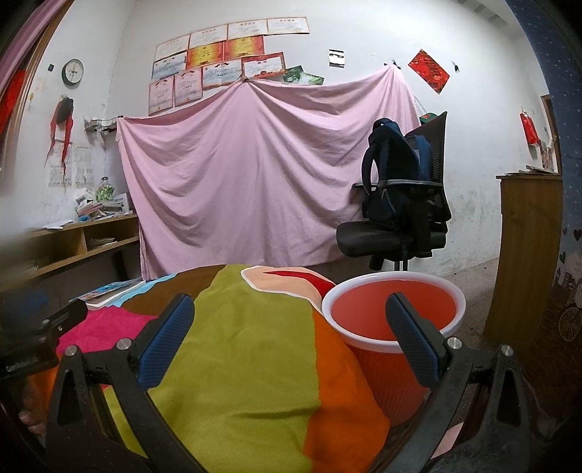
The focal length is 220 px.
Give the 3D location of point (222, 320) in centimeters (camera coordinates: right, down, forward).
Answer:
(-9.0, 12.4, 28.6)

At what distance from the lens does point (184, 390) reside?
0.148 m

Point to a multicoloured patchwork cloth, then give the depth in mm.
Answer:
[247,349], 230 mm

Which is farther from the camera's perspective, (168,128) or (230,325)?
(168,128)

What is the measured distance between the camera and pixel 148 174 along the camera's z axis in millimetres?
1127

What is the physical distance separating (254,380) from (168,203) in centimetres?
121.7

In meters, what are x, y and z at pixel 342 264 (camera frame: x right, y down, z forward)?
(0.336, 0.199, 1.318)

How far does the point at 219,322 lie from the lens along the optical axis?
28.0cm

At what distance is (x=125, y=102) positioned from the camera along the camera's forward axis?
1119 millimetres

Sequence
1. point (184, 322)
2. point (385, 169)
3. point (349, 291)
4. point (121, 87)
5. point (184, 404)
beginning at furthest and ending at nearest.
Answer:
point (121, 87), point (385, 169), point (349, 291), point (184, 404), point (184, 322)

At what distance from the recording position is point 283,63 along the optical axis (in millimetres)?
1134

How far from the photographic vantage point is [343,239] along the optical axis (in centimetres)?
87.8

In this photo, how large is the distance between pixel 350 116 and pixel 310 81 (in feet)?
1.107

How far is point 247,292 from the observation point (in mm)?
396

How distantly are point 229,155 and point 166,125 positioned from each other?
1.605 ft

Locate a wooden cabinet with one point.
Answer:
(527,255)

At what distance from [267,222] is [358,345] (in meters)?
1.034

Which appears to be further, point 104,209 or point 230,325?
point 104,209

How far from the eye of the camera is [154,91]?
1.127 meters
